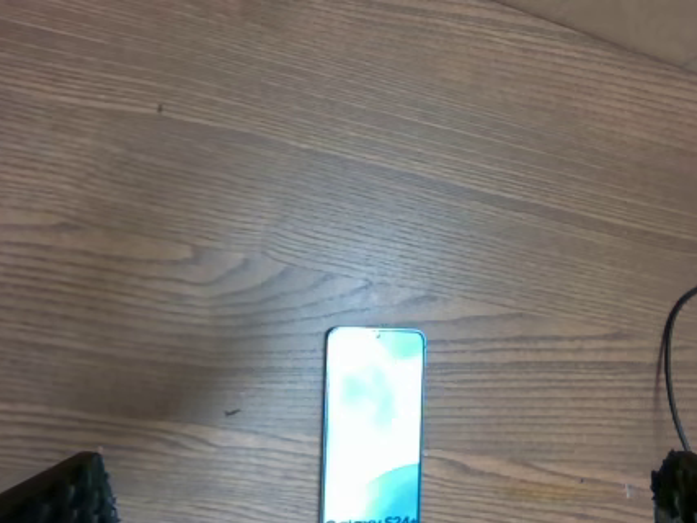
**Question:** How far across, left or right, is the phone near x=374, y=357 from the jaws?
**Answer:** 6 mm right

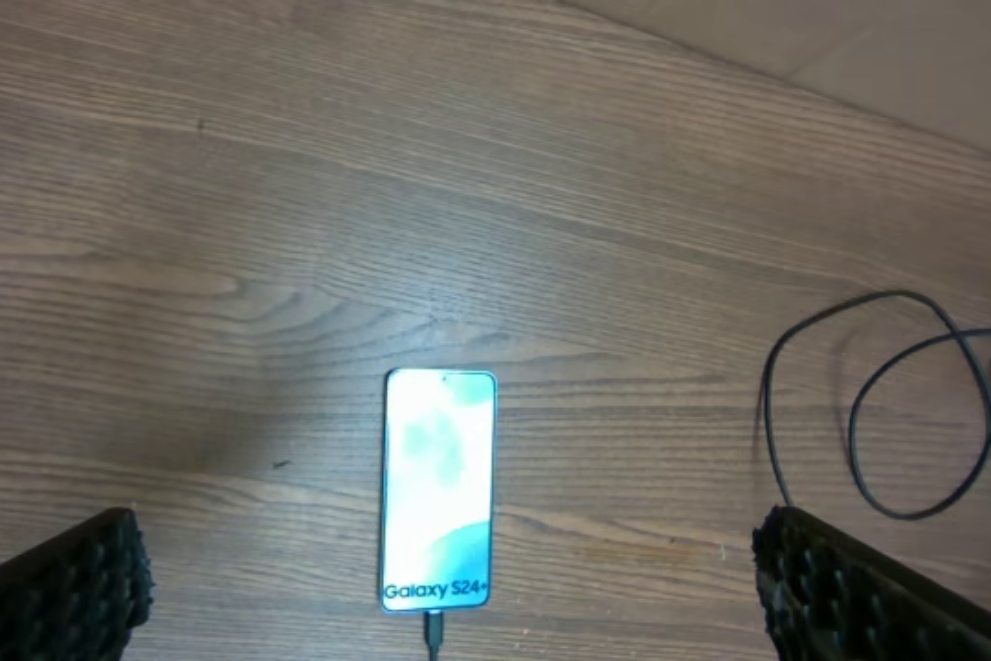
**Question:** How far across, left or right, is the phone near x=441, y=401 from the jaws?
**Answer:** 6 mm right

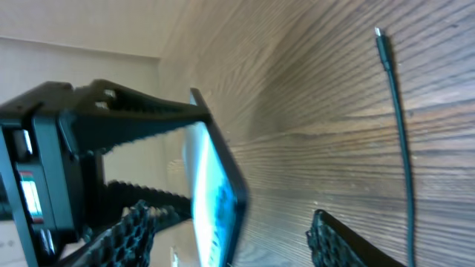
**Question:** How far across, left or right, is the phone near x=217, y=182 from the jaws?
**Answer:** 9 mm left

